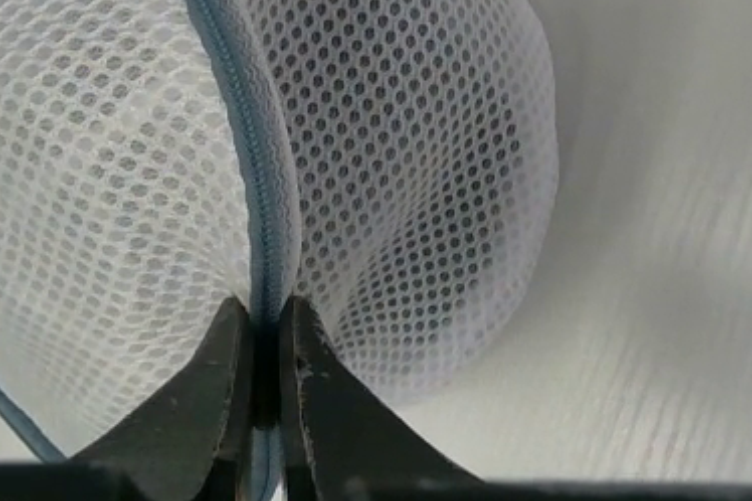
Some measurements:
Prompt: What's the distance between the gripper's fingertips and the laundry bag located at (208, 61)? (in metres)
Response: 0.050 m

